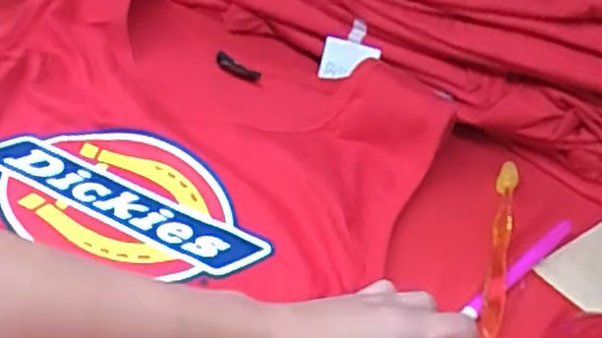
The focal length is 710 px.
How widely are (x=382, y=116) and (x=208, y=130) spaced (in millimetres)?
142

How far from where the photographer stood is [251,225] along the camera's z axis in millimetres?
506

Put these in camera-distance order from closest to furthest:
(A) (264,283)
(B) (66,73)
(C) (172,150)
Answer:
1. (A) (264,283)
2. (C) (172,150)
3. (B) (66,73)

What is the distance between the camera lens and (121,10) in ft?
2.182

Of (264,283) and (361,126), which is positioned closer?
(264,283)

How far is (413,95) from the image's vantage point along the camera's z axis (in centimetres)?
59.6

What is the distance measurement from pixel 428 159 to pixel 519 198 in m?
0.075

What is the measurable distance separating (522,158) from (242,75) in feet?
0.822

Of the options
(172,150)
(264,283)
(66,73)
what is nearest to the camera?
(264,283)

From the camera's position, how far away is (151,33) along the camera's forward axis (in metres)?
0.670

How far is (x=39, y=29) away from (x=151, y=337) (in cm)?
39.5

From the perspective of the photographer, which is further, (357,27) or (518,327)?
(357,27)

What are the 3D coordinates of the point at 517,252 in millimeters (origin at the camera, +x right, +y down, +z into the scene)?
(153, 59, 520)

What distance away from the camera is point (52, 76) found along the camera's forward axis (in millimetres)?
598

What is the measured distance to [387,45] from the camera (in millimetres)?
632

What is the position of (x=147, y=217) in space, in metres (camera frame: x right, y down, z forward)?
(-0.109, 0.035, 0.500)

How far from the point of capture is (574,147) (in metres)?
0.583

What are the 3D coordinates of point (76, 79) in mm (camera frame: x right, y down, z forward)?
(-198, -79, 612)

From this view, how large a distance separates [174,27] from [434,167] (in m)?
0.296

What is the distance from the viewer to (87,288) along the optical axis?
0.325 m

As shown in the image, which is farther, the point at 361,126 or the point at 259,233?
the point at 361,126

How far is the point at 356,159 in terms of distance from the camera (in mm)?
565

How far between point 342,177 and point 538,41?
192mm
